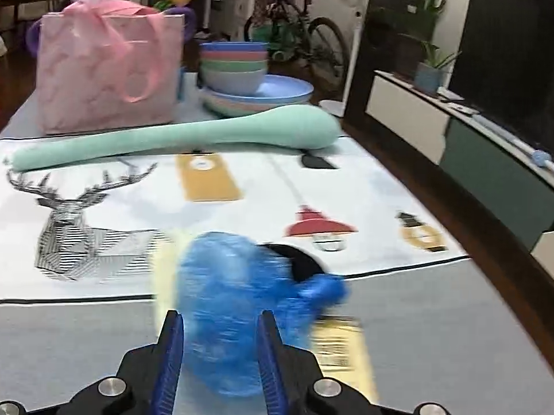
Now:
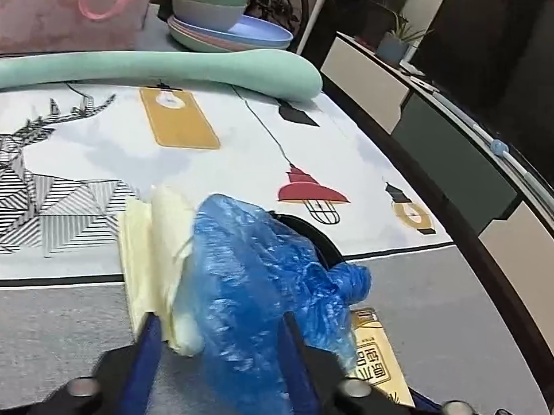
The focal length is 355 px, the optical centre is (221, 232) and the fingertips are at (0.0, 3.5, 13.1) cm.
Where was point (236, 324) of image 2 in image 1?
[209, 329]
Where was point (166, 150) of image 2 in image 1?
[194, 204]
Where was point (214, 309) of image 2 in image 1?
[194, 318]
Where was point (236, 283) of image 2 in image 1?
[212, 297]
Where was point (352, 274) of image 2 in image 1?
[323, 285]
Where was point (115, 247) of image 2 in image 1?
[150, 276]
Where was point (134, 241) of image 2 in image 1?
[162, 271]
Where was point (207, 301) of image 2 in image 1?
[189, 312]
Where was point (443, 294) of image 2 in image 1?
[443, 302]
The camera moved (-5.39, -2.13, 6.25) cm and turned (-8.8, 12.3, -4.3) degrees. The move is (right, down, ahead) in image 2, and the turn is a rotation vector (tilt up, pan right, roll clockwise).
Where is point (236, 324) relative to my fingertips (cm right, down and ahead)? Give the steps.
In image 1: (209, 329)
Lens distortion: small
Without the rotation = (209, 329) rotated by (8.8, -12.3, 4.3) degrees = (127, 270)
Disparity in x = 127 - 236 = -109 px
Pixels from centre = 127 - 221 = -94 px
Depth = (focal length × move right - pixels from centre × move ahead) / disparity = (355 × (-5.39) - (-94) × 6.25) / (-109) = (-1913.45 - (-587.5)) / (-109) = -1325.95 / (-109) = 12.2 cm
Right of the camera = (x - centre x) × depth / focal length = (236 - 221) × 12.2 / 355 = 0.5 cm
Down from the camera = (y - centre y) × depth / focal length = (324 - 232) × 12.2 / 355 = 3.2 cm
From the fingertips = (right, down, depth) - fingertips = (0.5, 3.2, 12.2) - (0.0, 3.5, 13.1) = (0.5, -0.3, -0.9) cm
Between the fingers? yes
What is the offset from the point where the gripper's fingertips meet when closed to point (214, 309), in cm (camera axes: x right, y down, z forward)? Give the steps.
In image 1: (194, 318)
Lens distortion: small
Without the rotation = (194, 318) rotated by (8.8, -12.3, 4.3) degrees = (112, 259)
Disparity in x = 112 - 214 = -102 px
Pixels from centre = 112 - 221 = -109 px
Depth = (focal length × move right - pixels from centre × move ahead) / disparity = (355 × (-5.39) - (-109) × 6.25) / (-102) = (-1913.45 - (-681.25)) / (-102) = -1232.2 / (-102) = 12.1 cm
Right of the camera = (x - centre x) × depth / focal length = (214 - 221) × 12.1 / 355 = -0.2 cm
Down from the camera = (y - centre y) × depth / focal length = (309 - 232) × 12.1 / 355 = 2.6 cm
From the fingertips = (right, down, depth) - fingertips = (-0.2, 2.6, 12.1) - (0.0, 3.5, 13.1) = (-0.2, -0.9, -1.0) cm
Between the fingers? maybe
